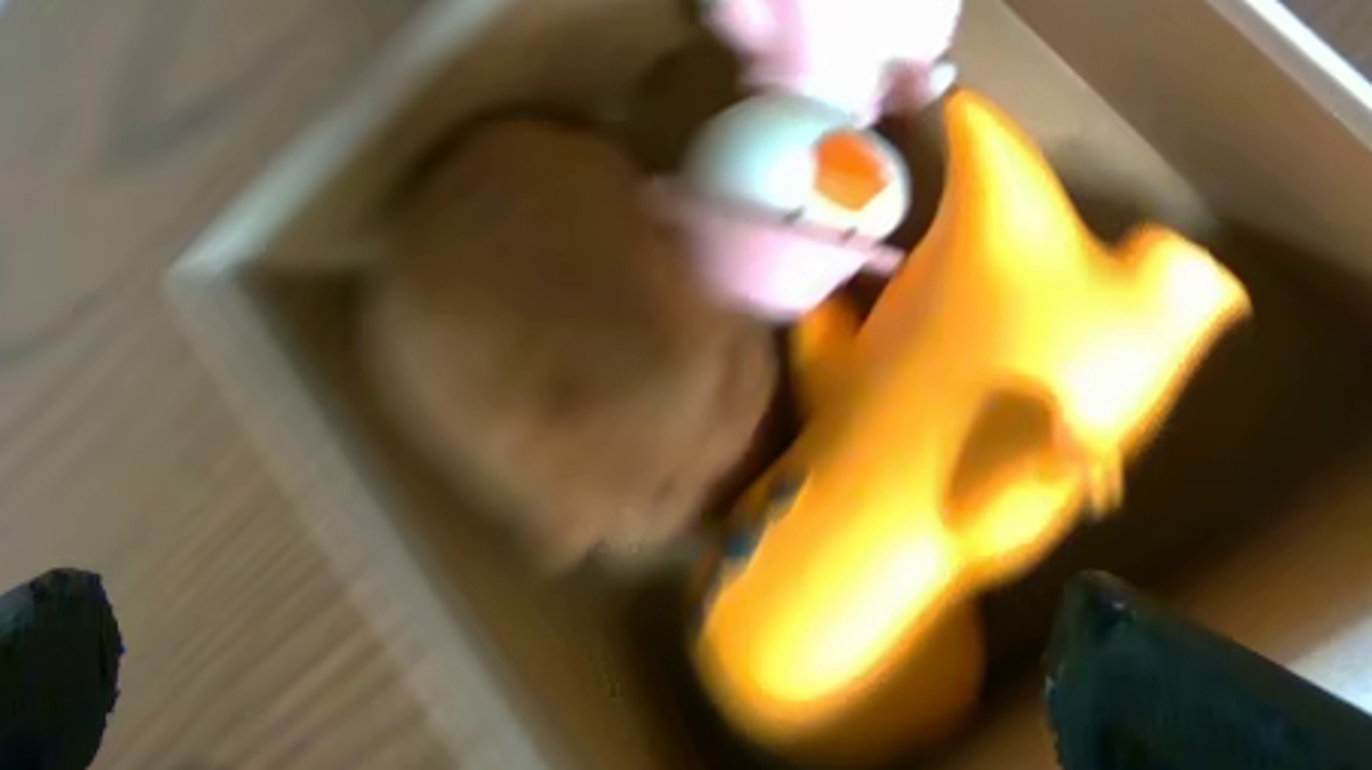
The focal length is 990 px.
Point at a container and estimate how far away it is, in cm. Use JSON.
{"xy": [1325, 490], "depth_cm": 21.0}
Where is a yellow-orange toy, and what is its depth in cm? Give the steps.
Pixel: (989, 394)
Edge pixels: (798, 372), (1054, 544)
Apparent span = sqrt((1054 - 798)^2 + (544 - 372)^2) = 308 px
Real span ≈ 6.3 cm
Depth = focal length * real span / apparent span = 990 * 6.3 / 308 = 20.2 cm
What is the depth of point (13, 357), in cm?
37.6
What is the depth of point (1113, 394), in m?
0.19
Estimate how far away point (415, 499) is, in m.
0.22
